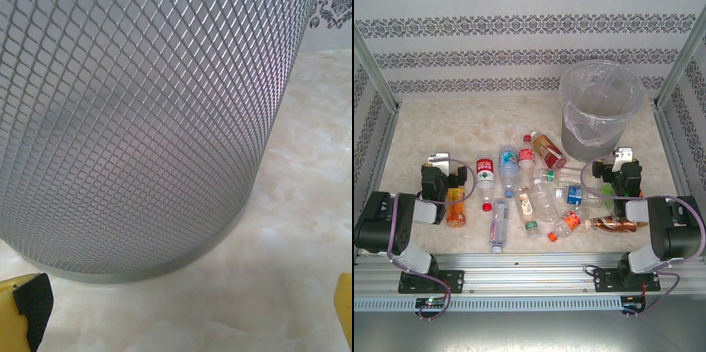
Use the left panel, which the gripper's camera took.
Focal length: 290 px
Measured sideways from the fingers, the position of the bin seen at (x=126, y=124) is 2.1 centimeters left.
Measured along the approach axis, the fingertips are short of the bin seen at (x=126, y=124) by 1.8 centimeters.
